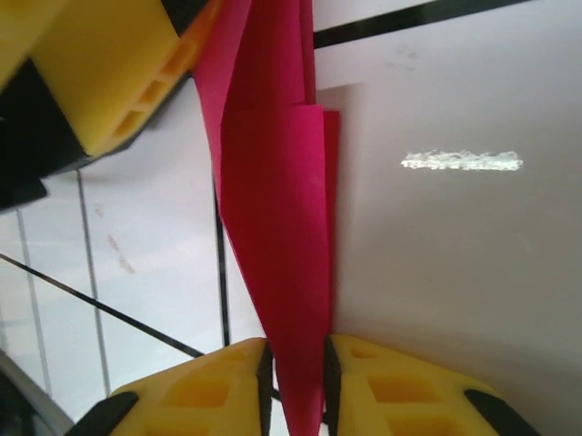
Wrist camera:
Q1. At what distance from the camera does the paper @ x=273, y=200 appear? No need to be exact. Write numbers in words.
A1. eighty-eight millimetres

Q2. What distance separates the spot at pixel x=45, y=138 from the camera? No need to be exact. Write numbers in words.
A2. ninety-five millimetres

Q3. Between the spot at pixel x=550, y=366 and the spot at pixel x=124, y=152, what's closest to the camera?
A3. the spot at pixel x=550, y=366

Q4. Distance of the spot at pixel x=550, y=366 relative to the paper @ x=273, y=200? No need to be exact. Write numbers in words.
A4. sixty-five millimetres

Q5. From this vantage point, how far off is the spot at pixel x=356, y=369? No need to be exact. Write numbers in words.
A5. seventy-four millimetres

